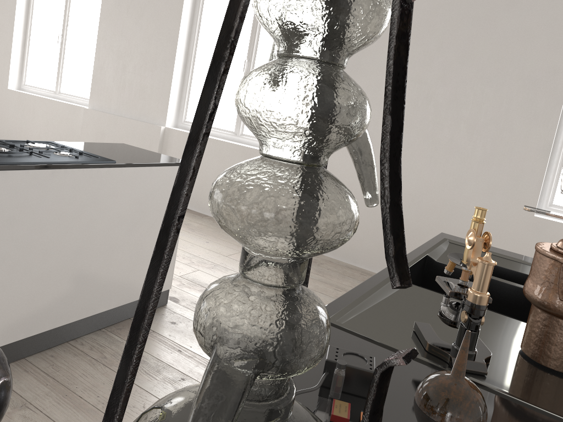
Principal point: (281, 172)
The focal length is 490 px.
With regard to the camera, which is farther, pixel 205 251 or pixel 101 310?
pixel 205 251

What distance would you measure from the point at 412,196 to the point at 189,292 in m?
2.05

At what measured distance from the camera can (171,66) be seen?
18.0 feet

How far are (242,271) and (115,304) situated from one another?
2473 millimetres

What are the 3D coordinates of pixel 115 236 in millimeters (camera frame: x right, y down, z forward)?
(-843, 324, 2463)

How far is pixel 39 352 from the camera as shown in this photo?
2233 millimetres

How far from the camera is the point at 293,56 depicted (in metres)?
0.31

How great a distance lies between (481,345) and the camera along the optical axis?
0.99 metres

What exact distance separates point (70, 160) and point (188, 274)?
153 cm

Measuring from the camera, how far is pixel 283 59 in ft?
1.04

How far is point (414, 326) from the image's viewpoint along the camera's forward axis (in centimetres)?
105

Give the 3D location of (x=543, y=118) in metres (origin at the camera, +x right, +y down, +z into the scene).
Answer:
(1.96, -0.40, 3.64)

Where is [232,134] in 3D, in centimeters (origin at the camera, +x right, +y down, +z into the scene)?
(-53, -41, 527)

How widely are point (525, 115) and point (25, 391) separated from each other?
3.63 m

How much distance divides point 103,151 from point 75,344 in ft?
3.24

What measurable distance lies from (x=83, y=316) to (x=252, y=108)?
243 cm

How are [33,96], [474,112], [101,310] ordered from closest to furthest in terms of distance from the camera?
[101,310], [474,112], [33,96]

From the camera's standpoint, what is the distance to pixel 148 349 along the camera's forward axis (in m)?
2.43

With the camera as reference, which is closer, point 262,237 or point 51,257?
point 262,237

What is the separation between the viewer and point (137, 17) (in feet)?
18.7

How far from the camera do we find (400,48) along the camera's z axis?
289mm

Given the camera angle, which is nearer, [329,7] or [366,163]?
[329,7]

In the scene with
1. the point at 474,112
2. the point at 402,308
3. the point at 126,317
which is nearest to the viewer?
the point at 402,308
